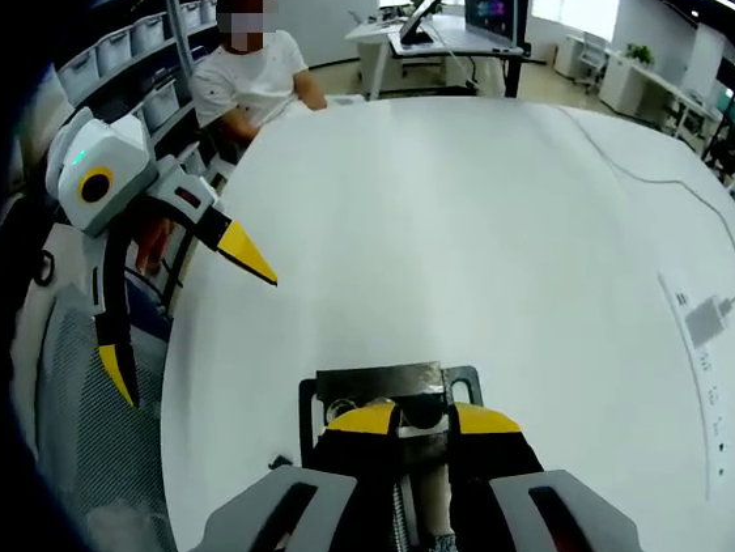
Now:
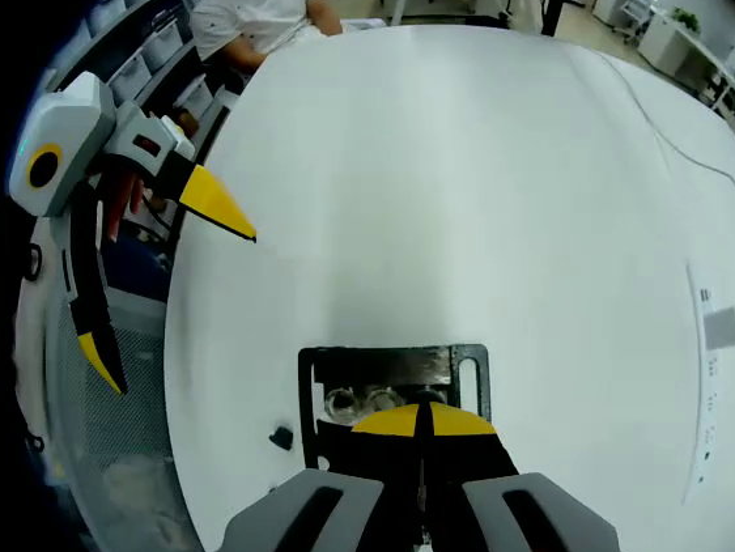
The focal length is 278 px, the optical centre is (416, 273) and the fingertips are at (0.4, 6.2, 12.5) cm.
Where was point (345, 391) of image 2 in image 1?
[349, 404]
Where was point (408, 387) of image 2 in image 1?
[407, 397]
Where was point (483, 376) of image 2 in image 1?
[475, 393]
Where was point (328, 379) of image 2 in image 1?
[329, 398]
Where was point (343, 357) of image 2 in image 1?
[345, 374]
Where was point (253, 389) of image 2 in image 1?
[252, 420]
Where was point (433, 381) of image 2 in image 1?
[428, 390]
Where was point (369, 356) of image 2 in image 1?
[368, 373]
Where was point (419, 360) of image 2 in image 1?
[414, 373]
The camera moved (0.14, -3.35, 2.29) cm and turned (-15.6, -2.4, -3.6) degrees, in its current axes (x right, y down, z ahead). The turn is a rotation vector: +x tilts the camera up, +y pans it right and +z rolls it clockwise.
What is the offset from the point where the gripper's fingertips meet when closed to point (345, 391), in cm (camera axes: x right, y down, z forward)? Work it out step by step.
Match in image 1: (349, 404)
Lens distortion: significant, but it mostly cancels in the depth
Without the rotation = (349, 404) rotated by (15.6, 2.4, 3.6) degrees = (361, 316)
Shift in y = 316 - 391 = -75 px
Pixels from centre = 316 - 273 = 43 px
Depth = (focal length × move down - pixels from centre × move ahead) / shift = (278 × (-3.35) - 43 × 2.29) / (-75) = (-931.3 - 98.47) / (-75) = -1029.77 / (-75) = 13.7 cm
Right of the camera ≈ -3.8 cm
Down from the camera ≈ 6.4 cm
From the fingertips = (right, down, depth) - fingertips = (-3.8, 6.4, 13.7) - (0.4, 6.2, 12.5) = (-4.2, 0.2, 1.2) cm
If I closed now, would that point be between the fingertips? maybe
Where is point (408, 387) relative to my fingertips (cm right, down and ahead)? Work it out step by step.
Match in image 1: (407, 397)
Lens distortion: small
Without the rotation = (407, 397) rotated by (15.6, 2.4, 3.6) degrees = (414, 314)
Shift in y = 314 - 387 = -73 px
Pixels from centre = 314 - 273 = 41 px
Depth = (focal length × move down - pixels from centre × move ahead) / shift = (278 × (-3.35) - 41 × 2.29) / (-73) = (-931.3 - 93.89) / (-73) = -1025.19 / (-73) = 14.0 cm
Right of the camera ≈ -0.4 cm
Down from the camera ≈ 6.1 cm
From the fingertips = (right, down, depth) - fingertips = (-0.4, 6.1, 14.0) - (0.4, 6.2, 12.5) = (-0.8, -0.1, 1.5) cm
If I closed now, would that point be between the fingertips? maybe
